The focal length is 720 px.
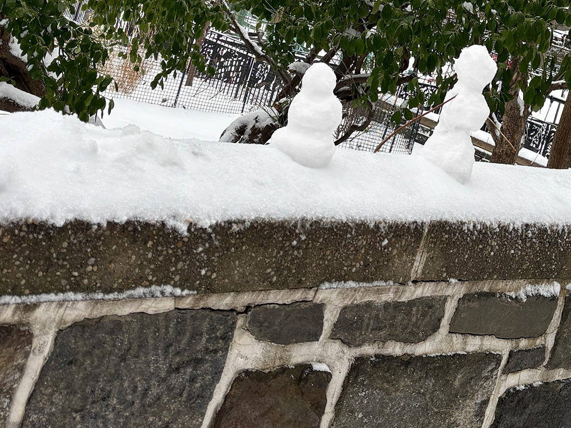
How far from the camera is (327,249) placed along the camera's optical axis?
132 cm

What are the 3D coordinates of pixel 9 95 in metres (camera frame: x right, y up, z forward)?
(-1.48, 0.64, 3.99)

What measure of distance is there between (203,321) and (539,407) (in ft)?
3.26

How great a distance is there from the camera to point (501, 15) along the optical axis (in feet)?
9.71

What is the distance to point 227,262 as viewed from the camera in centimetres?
123

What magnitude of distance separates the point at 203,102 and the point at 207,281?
1150 cm

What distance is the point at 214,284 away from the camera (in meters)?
1.24

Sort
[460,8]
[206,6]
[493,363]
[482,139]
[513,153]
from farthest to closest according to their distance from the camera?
[482,139]
[513,153]
[206,6]
[460,8]
[493,363]

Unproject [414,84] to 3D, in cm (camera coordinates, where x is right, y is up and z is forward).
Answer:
(71, 71, 391)

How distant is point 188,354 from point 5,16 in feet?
8.61

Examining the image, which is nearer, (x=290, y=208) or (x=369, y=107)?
(x=290, y=208)

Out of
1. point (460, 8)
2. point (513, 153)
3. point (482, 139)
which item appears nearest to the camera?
point (460, 8)

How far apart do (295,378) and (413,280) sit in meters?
0.31

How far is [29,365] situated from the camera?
1168mm

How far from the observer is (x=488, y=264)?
1.53 m

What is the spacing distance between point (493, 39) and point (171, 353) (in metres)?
2.37

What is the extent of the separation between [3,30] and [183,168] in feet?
10.0

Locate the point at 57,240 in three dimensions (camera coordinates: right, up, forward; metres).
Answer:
(-0.33, -0.04, 1.07)

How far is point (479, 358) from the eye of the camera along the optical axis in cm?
166

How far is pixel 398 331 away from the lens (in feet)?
4.99

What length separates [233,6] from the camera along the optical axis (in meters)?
4.86

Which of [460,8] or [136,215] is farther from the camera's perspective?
[460,8]

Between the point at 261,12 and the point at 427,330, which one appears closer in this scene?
the point at 427,330
